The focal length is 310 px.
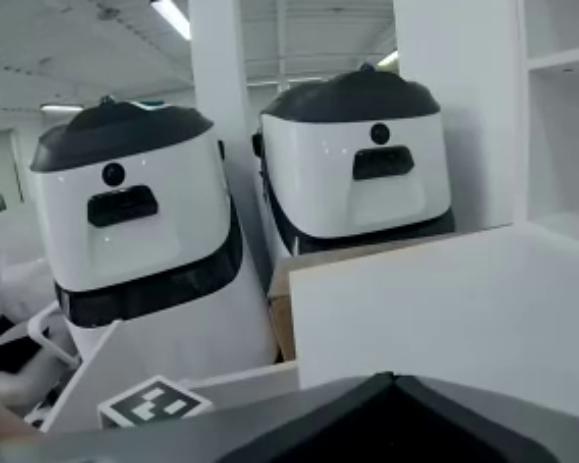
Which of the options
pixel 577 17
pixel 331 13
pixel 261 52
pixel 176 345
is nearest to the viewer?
pixel 577 17

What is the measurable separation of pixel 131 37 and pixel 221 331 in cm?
398.1

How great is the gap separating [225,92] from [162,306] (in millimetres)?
969

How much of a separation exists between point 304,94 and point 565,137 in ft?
1.945

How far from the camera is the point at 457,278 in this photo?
303 millimetres

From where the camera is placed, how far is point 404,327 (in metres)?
0.256

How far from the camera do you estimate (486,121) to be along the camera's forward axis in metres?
0.739

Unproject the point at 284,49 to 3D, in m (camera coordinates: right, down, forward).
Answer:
(-0.195, -2.569, 4.144)

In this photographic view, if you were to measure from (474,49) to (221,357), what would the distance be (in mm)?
1171

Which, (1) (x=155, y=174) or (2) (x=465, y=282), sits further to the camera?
(1) (x=155, y=174)

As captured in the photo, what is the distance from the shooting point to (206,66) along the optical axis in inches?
52.26

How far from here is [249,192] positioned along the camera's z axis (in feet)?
4.818

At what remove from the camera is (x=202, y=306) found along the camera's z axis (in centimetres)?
84.0

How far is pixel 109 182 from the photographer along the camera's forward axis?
71.7 cm

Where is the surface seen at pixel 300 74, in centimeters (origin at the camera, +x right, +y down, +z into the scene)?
(7.0, -238.2, 449.0)

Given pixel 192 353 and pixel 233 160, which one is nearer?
pixel 192 353

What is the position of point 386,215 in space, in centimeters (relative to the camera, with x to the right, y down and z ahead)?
(24.2, -4.2, 75.5)

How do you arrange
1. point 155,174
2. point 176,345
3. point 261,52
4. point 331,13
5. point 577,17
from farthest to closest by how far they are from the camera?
point 261,52 → point 331,13 → point 176,345 → point 155,174 → point 577,17

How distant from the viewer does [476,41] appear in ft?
2.290

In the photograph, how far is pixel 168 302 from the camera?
0.806 m

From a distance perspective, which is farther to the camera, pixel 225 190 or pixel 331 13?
pixel 331 13

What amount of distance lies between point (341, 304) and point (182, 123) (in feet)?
2.192

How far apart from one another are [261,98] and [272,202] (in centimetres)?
427.9
